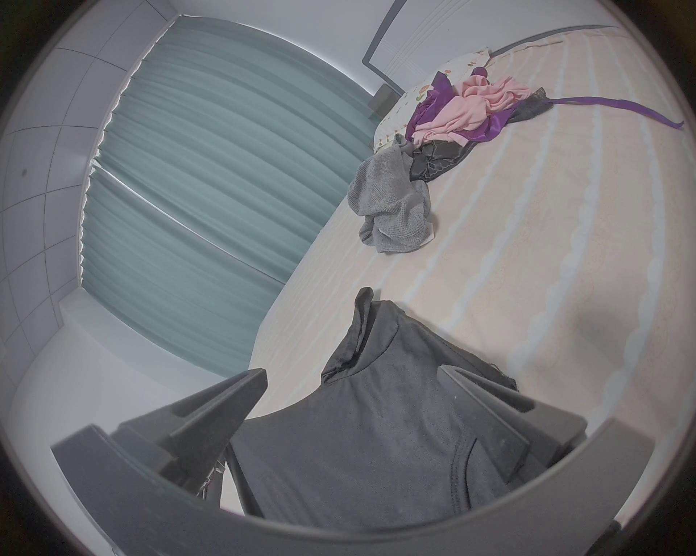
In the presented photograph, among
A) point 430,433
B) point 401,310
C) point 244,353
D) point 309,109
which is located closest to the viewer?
point 430,433

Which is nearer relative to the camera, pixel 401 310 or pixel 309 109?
pixel 401 310

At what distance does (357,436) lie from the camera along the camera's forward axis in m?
0.181

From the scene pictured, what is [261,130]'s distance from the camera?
1.075m

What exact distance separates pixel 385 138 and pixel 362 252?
81.5 centimetres

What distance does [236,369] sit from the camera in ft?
6.421

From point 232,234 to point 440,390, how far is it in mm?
1646

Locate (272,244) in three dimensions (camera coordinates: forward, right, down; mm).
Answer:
(1462, -617, -278)

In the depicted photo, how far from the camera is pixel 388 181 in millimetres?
293

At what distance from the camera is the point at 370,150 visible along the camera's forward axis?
1.312m

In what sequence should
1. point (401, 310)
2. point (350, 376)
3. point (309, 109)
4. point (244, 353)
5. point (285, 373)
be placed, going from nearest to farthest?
point (401, 310) → point (350, 376) → point (285, 373) → point (309, 109) → point (244, 353)

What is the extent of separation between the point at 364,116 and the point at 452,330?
5.559ft

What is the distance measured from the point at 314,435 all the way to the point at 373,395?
136 millimetres

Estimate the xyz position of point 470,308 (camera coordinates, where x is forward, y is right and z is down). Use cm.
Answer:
(16.3, 12.1, 2.9)

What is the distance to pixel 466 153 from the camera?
0.899ft

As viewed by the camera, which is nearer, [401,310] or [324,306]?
[401,310]

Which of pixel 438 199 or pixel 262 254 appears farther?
pixel 262 254

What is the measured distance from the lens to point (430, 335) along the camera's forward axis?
0.548 ft

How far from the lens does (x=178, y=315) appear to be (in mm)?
1524

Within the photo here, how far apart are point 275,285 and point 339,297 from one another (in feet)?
4.437

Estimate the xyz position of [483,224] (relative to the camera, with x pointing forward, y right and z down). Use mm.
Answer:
(193, 166, -66)

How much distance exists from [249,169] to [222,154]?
0.817 ft

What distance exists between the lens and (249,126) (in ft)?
3.408
